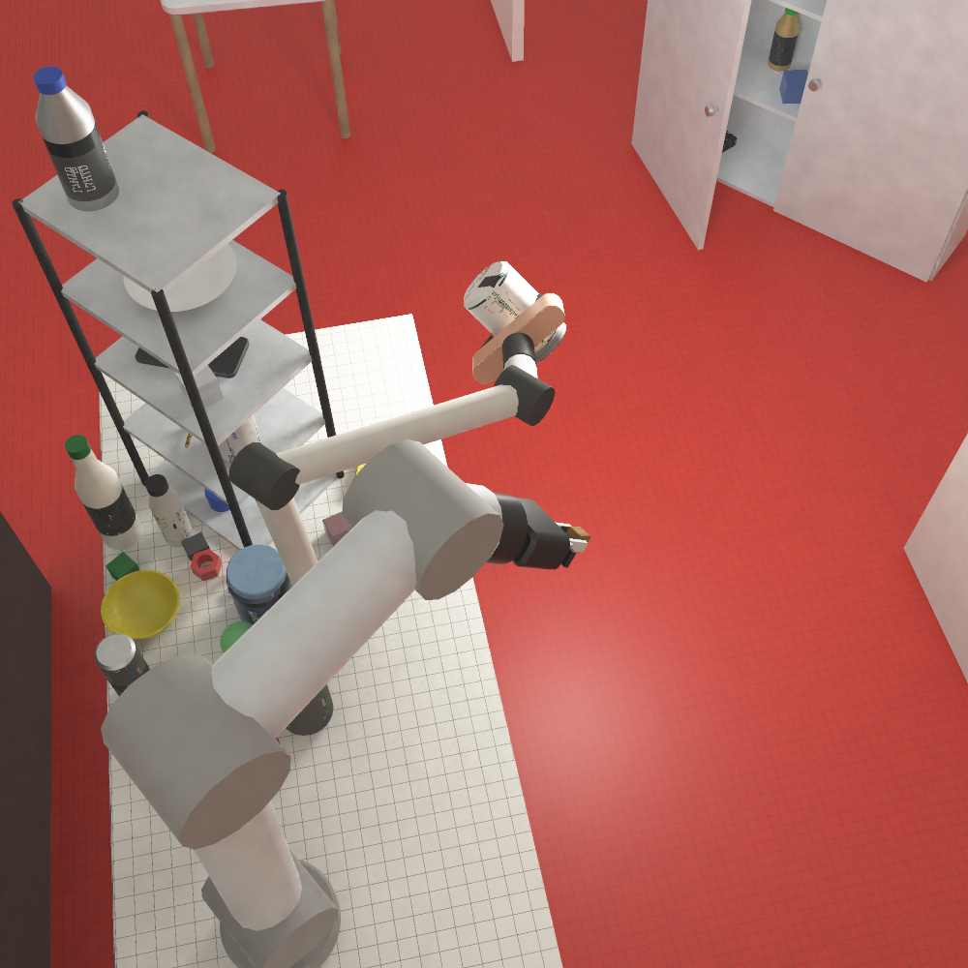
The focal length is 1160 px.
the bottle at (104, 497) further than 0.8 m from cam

yep

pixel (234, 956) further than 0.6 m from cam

yep

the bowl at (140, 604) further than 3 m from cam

nope

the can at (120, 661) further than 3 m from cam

nope

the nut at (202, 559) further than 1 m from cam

yep

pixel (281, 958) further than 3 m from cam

nope

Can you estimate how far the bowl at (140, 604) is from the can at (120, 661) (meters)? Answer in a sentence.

Taking depth into account, the can at (120, 661) and the bowl at (140, 604) are 0.20 m apart.

